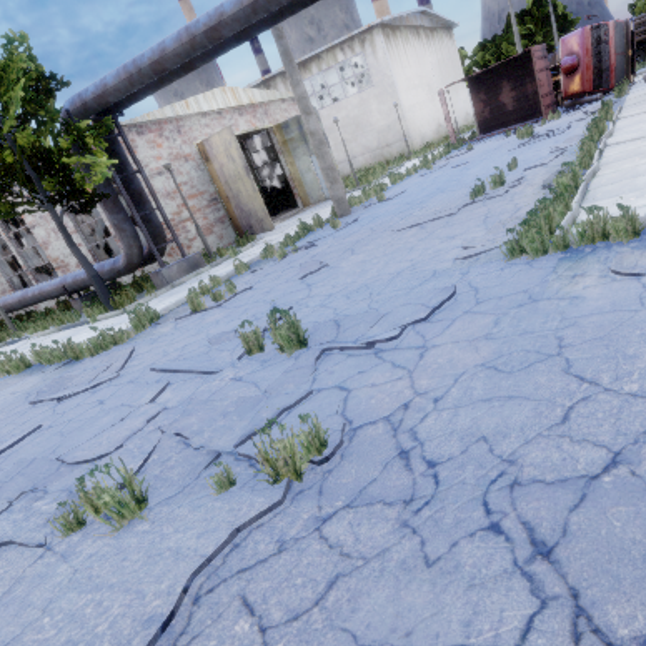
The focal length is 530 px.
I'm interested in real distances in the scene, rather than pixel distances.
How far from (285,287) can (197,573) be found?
7783mm

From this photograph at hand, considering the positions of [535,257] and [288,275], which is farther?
[288,275]

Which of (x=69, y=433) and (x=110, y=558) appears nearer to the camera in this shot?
(x=110, y=558)

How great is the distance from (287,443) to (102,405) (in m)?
4.61

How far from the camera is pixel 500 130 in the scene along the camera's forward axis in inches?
1164

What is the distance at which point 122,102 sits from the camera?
54.8 ft

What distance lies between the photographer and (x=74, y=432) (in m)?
6.56

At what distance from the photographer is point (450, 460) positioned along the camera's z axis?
3.05 m

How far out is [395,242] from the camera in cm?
1059

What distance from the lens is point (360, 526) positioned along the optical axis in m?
2.80

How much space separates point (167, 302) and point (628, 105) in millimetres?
16881

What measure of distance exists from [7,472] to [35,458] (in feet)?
0.91

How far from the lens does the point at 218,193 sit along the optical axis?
78.0 ft

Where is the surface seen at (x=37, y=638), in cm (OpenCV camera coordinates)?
(-154, 173, 293)

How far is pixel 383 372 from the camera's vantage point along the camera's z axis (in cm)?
474

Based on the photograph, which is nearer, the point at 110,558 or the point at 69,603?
the point at 69,603

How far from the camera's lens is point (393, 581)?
7.61 ft

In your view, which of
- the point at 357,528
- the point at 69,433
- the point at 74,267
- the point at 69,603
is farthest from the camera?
the point at 74,267

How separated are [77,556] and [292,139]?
25.5m

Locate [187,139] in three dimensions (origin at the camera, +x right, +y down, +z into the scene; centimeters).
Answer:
(-503, -689, 2299)

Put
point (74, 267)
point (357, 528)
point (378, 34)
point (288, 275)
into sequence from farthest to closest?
point (378, 34), point (74, 267), point (288, 275), point (357, 528)

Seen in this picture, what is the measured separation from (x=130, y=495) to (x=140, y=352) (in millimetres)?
6055

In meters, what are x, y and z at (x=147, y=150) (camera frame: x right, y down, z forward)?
(-6.05, -5.91, 21.30)
